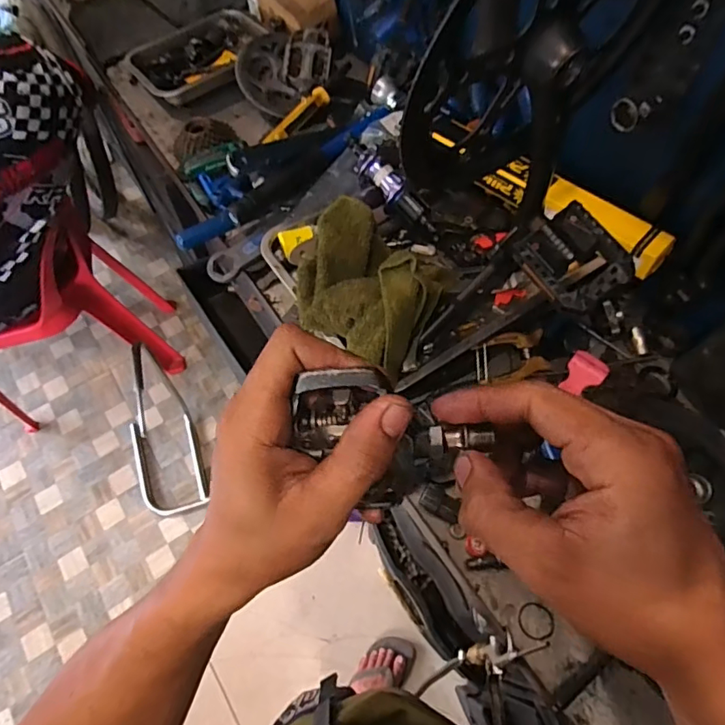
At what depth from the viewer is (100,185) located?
1.714 m

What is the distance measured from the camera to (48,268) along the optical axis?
106.6cm

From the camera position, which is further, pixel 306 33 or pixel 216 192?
pixel 306 33

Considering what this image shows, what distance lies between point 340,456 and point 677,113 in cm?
53.9

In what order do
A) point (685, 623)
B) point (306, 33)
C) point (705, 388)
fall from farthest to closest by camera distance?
point (306, 33) → point (705, 388) → point (685, 623)

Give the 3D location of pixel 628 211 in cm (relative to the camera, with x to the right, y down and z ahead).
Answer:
(32.0, -18.2, 62.2)

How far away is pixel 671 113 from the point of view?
53.3 cm

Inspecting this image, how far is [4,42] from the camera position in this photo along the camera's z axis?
843 millimetres

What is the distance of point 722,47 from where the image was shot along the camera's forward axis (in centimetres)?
46.6

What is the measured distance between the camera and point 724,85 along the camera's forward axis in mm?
477

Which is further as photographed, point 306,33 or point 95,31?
point 95,31

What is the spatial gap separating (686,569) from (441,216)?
0.680m

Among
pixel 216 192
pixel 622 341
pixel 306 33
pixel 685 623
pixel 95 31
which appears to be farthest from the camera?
pixel 95 31

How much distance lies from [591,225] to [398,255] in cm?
19.2

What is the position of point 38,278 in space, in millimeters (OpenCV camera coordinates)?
(-667, -173, 1064)

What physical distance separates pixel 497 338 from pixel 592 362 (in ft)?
0.402

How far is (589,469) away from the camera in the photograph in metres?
0.195

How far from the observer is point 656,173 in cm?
57.8

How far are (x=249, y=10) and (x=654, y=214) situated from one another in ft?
2.950

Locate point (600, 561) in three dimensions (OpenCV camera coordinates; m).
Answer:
(0.086, 0.072, 0.187)

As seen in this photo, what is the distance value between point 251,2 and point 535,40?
95.4cm

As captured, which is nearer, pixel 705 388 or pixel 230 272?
pixel 705 388

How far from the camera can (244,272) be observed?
728 mm
